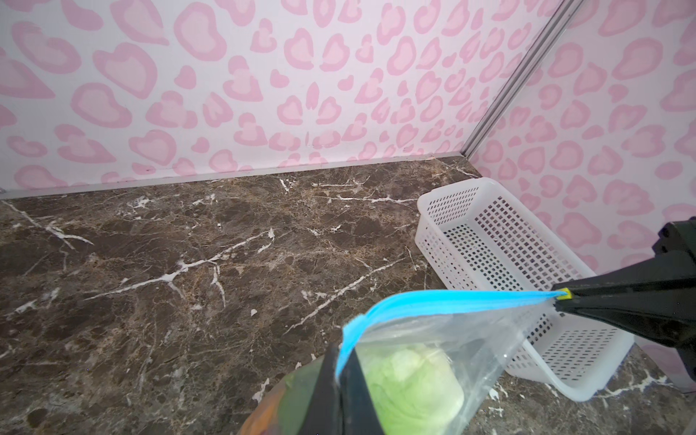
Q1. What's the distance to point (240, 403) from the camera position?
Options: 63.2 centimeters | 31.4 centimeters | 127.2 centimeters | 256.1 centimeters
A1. 31.4 centimeters

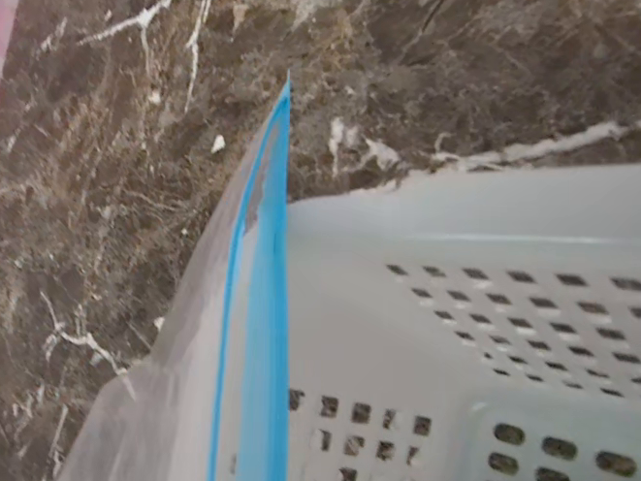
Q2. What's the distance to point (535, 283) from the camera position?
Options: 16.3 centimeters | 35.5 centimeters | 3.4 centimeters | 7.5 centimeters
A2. 16.3 centimeters

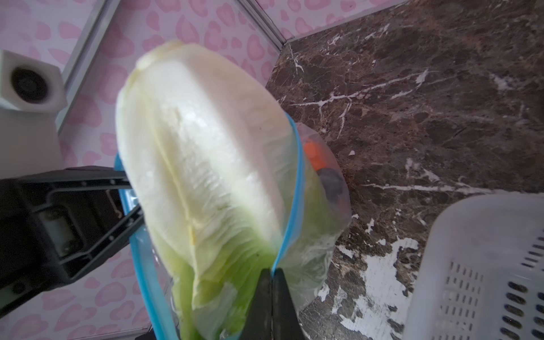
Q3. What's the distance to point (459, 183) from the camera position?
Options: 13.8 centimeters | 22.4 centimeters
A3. 22.4 centimeters

